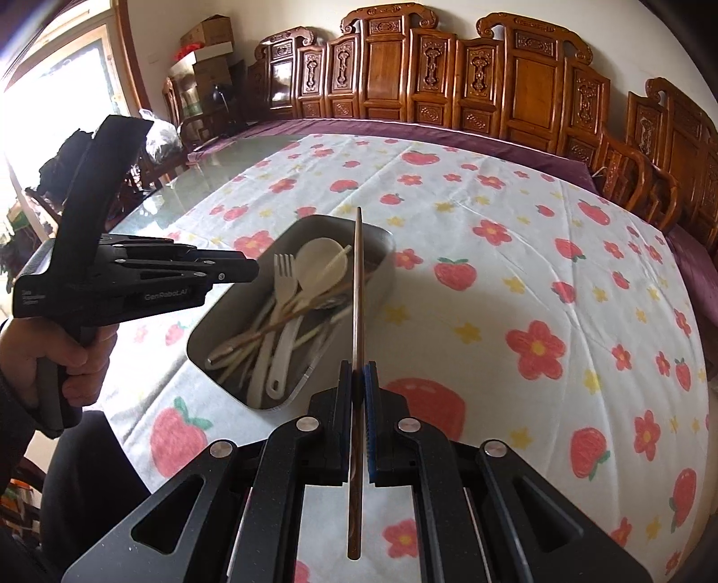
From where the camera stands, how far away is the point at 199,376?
0.804 feet

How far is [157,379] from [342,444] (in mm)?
284

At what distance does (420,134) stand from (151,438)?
3.902ft

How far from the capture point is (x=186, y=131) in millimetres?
1214

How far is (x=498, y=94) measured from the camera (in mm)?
800

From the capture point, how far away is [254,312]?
0.280m

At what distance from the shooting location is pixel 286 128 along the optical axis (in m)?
1.214

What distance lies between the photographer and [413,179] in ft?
1.480

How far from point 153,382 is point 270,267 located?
19.4cm

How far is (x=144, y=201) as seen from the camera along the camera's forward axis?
0.630 meters

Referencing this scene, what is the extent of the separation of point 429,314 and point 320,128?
1228mm

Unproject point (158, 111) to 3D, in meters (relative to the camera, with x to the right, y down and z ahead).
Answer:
(-1.431, -1.374, 1.221)

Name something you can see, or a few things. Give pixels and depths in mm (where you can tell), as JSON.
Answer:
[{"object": "dark brown chopstick", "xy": [358, 287]}, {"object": "strawberry-print tablecloth", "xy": [539, 292], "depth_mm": 268}]

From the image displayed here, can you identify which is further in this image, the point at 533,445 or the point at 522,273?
the point at 522,273

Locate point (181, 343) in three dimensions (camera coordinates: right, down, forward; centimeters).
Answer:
(-20.4, 4.8, 27.3)

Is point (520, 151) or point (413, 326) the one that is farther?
point (520, 151)

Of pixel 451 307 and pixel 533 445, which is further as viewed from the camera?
pixel 451 307

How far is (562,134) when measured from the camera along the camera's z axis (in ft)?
2.432
